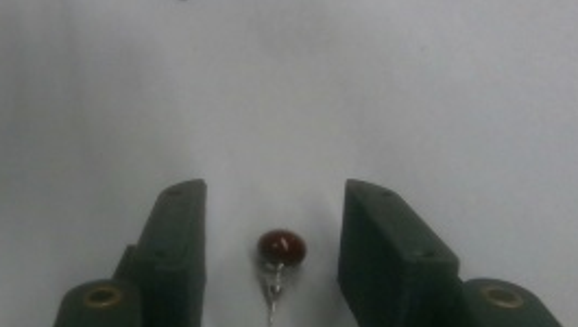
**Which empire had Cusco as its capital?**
The Inca Empire

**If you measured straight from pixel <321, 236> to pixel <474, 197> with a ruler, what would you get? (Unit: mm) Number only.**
40

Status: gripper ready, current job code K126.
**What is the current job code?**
K126

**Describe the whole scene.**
Two dark gripper fingers reach in from the bottom of the view over a plain, pale grey surface. Between them is a small, shiny dark red rounded object with a thin silvery strand trailing toward the bottom edge. The rest of the surface is mostly empty.

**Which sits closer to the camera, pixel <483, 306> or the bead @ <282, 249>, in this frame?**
pixel <483, 306>

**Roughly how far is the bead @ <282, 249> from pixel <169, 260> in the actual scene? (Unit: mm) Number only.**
46

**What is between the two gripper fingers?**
A small dark red bead-like object

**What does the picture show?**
A small, shiny dark red bead-like object with a thin silvery strand sits on a pale surface between two dark gripper fingers.

